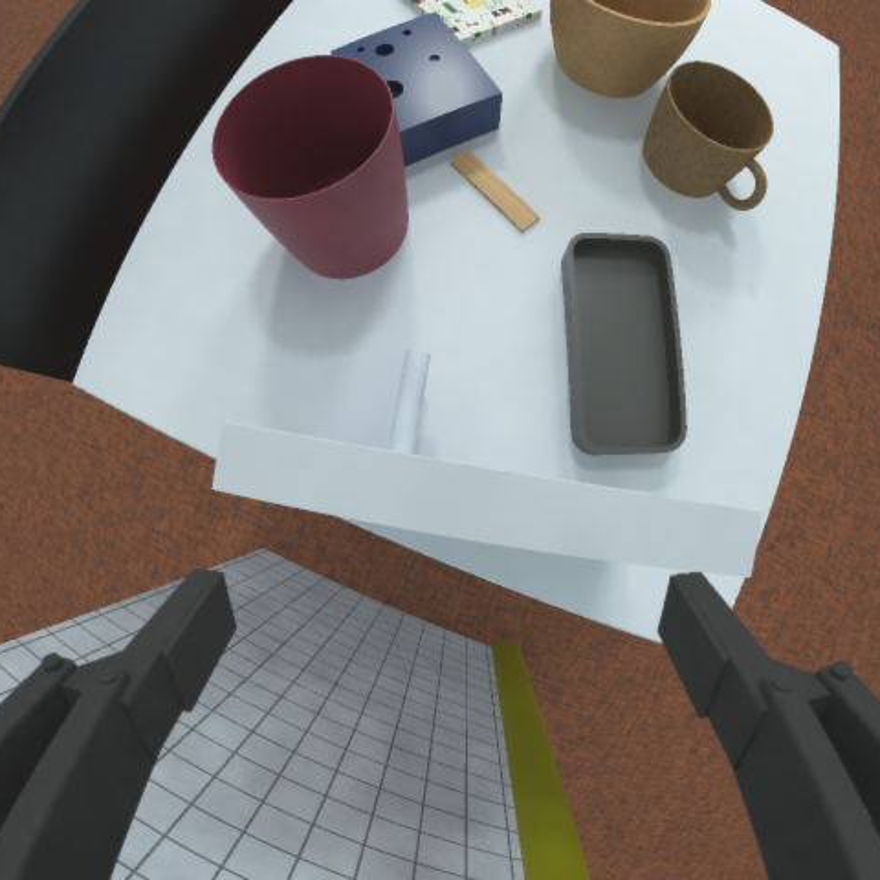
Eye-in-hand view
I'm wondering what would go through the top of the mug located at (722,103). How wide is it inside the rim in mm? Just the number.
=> 91
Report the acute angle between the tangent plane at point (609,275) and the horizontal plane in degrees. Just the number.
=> 0
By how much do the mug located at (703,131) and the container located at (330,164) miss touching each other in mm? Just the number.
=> 208
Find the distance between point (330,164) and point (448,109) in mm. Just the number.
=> 108
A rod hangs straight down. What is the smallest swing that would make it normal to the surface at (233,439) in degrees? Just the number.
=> 0
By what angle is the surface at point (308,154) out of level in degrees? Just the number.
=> 87
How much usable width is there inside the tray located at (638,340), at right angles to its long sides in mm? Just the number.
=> 76
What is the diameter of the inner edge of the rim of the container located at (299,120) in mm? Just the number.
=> 112
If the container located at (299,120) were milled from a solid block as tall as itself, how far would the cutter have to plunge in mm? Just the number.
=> 140
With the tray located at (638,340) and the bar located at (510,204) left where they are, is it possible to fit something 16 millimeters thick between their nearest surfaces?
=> Yes.
